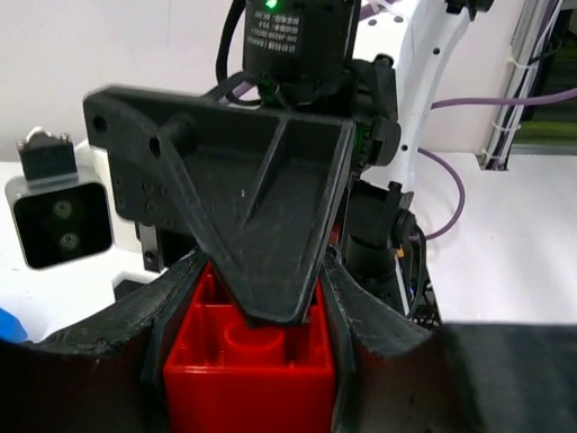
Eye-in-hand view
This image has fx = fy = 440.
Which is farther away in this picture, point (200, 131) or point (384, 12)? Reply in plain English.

Point (384, 12) sits farther back.

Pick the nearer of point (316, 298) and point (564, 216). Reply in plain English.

I'd say point (316, 298).

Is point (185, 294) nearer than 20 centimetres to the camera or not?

Yes.

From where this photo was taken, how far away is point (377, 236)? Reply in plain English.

50 centimetres.

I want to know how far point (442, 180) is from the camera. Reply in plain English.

Depth: 76 centimetres.

